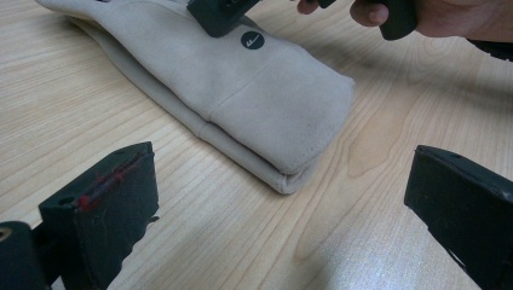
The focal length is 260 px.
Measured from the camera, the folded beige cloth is 5.6 inches away.
